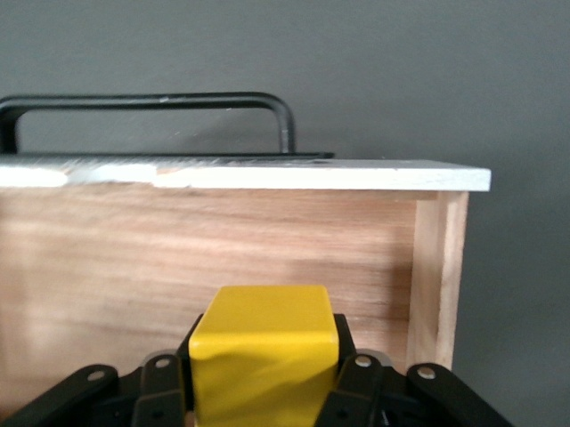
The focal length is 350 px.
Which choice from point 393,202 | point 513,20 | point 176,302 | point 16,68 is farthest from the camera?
point 16,68

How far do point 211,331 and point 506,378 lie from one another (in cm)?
37.9

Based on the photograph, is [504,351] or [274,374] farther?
[504,351]

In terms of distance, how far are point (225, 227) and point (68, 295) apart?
0.124 metres

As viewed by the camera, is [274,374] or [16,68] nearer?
[274,374]

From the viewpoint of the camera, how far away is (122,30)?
0.307 meters

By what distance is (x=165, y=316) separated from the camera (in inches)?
9.20

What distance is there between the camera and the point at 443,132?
1.023ft

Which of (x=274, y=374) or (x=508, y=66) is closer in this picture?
(x=274, y=374)

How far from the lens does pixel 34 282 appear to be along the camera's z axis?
236 mm

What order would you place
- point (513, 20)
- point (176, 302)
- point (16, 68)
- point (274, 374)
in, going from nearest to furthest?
1. point (274, 374)
2. point (176, 302)
3. point (513, 20)
4. point (16, 68)

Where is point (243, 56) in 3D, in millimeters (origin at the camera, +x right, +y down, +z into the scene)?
(-39, -141, 306)

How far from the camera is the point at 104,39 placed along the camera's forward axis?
30.9 cm

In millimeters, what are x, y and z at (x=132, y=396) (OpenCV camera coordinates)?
(-48, 56, 106)

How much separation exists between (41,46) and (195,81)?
0.146 m

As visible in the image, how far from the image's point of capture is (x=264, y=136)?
0.321 meters

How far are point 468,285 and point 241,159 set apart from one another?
28.6cm

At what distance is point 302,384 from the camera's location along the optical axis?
0.122 metres

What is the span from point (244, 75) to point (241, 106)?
0.152 metres

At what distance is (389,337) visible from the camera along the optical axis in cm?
22.9

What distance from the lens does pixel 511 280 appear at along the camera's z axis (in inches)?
13.35

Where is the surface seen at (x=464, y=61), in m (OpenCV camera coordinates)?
(0.154, -0.133, 0.297)

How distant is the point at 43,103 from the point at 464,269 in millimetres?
377
